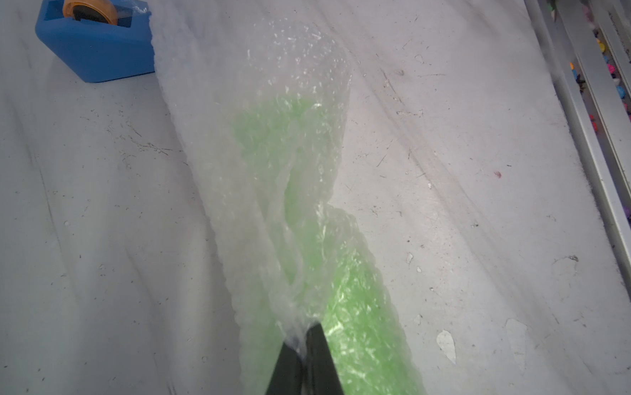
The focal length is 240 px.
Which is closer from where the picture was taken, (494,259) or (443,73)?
(494,259)

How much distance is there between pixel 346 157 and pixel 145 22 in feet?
0.750

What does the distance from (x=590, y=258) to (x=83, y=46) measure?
0.440 m

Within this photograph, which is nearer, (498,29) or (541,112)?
(541,112)

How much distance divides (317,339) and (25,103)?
36.3 centimetres

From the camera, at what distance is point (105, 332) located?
0.579ft

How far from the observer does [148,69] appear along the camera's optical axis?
23.6cm

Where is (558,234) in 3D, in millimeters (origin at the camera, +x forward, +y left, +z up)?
(184, -181, -26)

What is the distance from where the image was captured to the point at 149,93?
0.234m

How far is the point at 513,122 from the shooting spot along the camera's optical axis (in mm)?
210

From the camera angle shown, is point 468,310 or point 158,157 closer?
point 468,310

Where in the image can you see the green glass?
(356,321)

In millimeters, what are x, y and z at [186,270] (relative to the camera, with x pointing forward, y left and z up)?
(187, 102, -54)

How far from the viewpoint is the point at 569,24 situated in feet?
0.781

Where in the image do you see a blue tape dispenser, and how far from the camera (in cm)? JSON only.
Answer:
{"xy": [93, 50], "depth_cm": 21.3}

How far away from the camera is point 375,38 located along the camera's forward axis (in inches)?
9.47

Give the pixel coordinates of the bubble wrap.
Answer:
(230, 136)

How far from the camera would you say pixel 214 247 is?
0.190 m

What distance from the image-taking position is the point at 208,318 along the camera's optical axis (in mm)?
177

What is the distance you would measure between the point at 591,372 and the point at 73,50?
462 millimetres
